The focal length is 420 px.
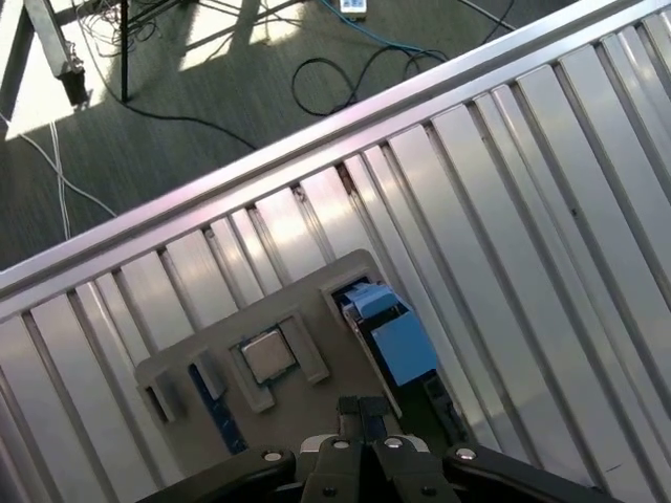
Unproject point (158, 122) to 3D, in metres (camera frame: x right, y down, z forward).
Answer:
(-0.499, -0.385, 1.185)

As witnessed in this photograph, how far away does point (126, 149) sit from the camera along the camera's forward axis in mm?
1183

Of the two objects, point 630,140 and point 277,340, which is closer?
point 277,340

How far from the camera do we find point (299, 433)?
323 mm

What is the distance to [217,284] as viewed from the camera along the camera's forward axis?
335 millimetres

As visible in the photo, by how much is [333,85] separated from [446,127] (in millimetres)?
942

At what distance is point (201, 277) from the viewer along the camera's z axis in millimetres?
335

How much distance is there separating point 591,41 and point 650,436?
13.02 inches

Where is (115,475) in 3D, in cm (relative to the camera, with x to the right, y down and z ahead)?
(-17.4, 17.5, 32.9)

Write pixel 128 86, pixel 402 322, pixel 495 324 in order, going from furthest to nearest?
pixel 128 86 > pixel 495 324 > pixel 402 322

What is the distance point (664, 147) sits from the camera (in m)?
0.344

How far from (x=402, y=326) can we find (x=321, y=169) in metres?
0.196

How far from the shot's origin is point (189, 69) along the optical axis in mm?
1187

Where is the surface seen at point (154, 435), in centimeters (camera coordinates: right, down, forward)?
(-14.3, 14.4, 33.1)

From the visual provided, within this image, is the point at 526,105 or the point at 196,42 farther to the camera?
the point at 196,42

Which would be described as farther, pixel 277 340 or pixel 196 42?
pixel 196 42

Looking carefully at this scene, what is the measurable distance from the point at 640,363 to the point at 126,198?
121.9cm

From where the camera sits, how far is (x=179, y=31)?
1186mm

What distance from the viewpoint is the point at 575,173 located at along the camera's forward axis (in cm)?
34.3

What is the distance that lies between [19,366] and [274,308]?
21.1cm

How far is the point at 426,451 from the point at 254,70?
4.107 ft

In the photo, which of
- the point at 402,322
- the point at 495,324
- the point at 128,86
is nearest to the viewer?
the point at 402,322

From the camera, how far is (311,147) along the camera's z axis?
34.3 centimetres
